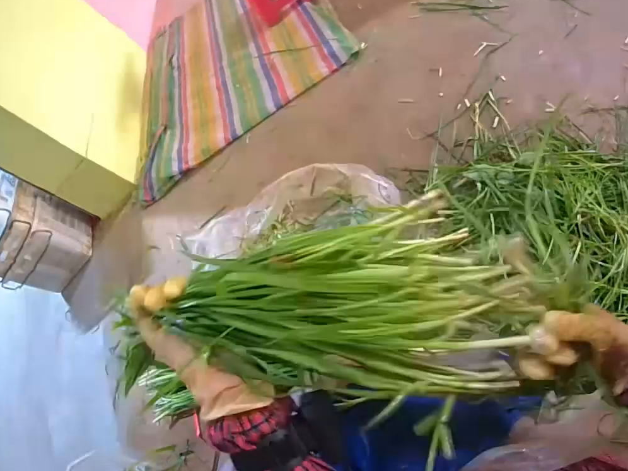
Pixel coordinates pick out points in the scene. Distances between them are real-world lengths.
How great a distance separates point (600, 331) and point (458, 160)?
0.72 metres

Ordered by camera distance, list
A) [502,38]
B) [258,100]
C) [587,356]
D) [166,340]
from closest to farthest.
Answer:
[587,356] → [166,340] → [502,38] → [258,100]

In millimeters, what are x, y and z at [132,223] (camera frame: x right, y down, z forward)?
(-820, -53, 1610)

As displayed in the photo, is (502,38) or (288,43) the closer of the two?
(502,38)

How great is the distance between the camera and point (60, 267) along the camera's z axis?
5.055 feet

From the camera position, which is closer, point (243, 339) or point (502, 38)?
point (243, 339)

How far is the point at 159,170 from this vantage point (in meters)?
1.46

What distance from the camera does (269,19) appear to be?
59.10 inches

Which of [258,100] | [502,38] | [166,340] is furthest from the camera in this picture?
[258,100]

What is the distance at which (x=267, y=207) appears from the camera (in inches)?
40.35

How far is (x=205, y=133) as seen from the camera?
4.619 ft

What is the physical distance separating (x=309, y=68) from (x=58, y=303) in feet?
5.27

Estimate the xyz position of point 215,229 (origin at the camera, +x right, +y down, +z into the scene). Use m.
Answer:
(-0.281, -0.018, 1.085)

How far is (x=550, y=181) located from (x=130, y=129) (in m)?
1.69

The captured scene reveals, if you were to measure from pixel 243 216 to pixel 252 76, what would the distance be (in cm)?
64.9

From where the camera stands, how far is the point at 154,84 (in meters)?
1.82

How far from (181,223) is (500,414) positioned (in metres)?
1.20

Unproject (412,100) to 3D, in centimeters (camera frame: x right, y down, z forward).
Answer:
(27.0, -38.4, 103.0)

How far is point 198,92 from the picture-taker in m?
1.58

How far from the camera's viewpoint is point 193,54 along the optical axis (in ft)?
5.70

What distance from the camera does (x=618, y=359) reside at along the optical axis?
9.54 inches

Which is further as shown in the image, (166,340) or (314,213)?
(314,213)

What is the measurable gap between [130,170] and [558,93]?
5.209ft
